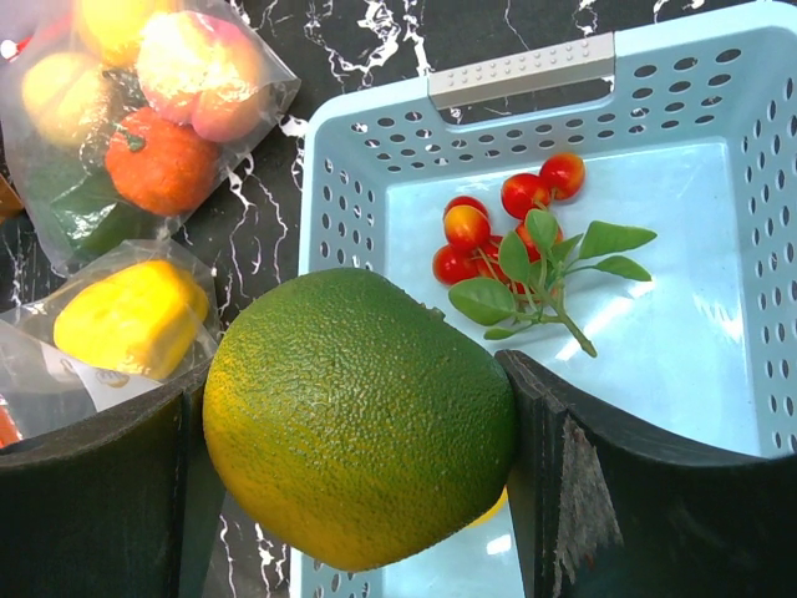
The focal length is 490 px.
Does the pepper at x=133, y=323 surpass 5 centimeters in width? Yep
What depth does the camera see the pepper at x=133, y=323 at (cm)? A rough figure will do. Approximately 30 centimeters
